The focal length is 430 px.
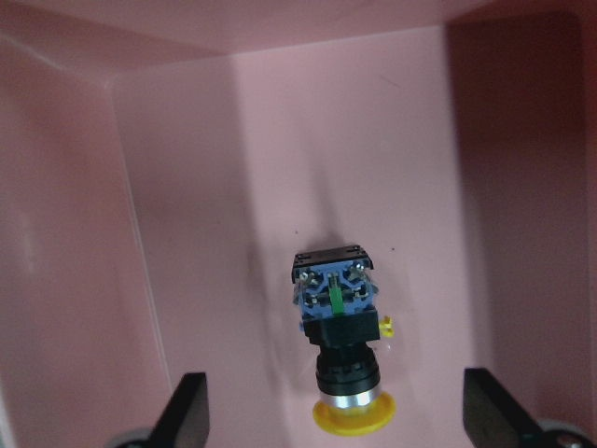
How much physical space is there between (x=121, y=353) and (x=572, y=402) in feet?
0.731

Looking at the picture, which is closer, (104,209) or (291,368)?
(104,209)

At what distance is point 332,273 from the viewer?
183mm

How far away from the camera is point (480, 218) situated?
0.208m

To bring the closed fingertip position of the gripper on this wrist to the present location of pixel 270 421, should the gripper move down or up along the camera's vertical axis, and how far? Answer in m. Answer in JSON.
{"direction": "down", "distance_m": 0.043}

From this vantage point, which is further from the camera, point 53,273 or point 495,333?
point 495,333

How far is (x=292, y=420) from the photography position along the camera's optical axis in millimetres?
223

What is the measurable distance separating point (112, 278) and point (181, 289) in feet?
0.122

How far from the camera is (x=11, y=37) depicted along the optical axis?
0.134m

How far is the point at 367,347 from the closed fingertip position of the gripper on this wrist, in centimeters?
3.7

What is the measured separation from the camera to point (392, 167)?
8.06 inches

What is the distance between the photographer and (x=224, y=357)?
0.217 meters

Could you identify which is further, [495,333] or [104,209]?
[495,333]

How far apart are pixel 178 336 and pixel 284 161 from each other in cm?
10.1

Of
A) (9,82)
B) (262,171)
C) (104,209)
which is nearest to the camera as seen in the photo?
(9,82)

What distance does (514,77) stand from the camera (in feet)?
0.649

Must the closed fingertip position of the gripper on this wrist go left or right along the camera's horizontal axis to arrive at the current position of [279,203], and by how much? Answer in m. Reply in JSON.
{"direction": "left", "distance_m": 0.022}

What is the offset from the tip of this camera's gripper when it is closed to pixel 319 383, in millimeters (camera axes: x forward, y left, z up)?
(33, 3, -12)

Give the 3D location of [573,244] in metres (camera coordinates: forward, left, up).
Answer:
(0.210, -0.133, -0.009)

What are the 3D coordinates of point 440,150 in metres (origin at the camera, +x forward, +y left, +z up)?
(0.203, -0.066, 0.035)

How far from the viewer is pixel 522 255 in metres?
0.211

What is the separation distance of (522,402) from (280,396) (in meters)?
0.125

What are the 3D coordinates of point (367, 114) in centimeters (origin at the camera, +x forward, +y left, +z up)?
(20.1, -3.1, 5.2)

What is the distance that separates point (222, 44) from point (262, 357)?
0.484 ft

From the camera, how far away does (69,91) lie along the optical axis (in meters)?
0.169

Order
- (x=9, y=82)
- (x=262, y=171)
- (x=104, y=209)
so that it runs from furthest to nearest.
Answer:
(x=262, y=171) > (x=104, y=209) > (x=9, y=82)

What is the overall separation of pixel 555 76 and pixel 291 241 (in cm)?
14.4
